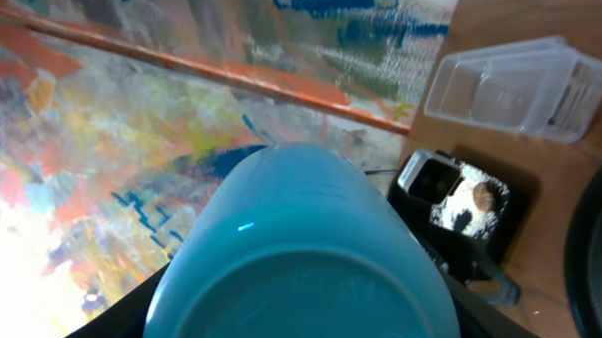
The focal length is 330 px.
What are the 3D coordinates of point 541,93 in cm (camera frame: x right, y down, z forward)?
(31.4, -9.9, 42.1)

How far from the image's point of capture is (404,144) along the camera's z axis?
3.361 ft

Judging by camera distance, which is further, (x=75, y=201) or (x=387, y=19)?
(x=75, y=201)

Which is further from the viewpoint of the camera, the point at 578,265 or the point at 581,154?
the point at 581,154

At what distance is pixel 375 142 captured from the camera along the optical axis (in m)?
1.04

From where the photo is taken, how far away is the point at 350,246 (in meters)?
0.07

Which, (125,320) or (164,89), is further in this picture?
(164,89)

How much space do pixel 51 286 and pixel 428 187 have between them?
1.39 m

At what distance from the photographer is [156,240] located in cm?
111.7

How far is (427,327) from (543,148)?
1.892 feet

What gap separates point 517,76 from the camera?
60.2 cm

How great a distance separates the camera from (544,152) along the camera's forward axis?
50.9 cm

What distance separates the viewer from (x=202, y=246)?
0.219ft

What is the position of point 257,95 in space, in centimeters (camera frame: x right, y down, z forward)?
(-13.0, -22.3, 98.4)

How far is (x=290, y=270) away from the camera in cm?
6.4

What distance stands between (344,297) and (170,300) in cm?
3.6

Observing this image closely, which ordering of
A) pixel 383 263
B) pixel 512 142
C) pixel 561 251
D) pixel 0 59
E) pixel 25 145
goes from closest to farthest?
pixel 383 263, pixel 561 251, pixel 512 142, pixel 0 59, pixel 25 145

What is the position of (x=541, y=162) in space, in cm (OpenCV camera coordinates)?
(37.9, -1.0, 50.9)

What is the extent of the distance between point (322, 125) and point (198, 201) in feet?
1.56

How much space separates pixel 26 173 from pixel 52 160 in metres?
0.10

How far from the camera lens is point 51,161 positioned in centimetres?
101.5

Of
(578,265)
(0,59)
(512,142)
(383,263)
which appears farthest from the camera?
(0,59)

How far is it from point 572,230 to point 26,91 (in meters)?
1.32
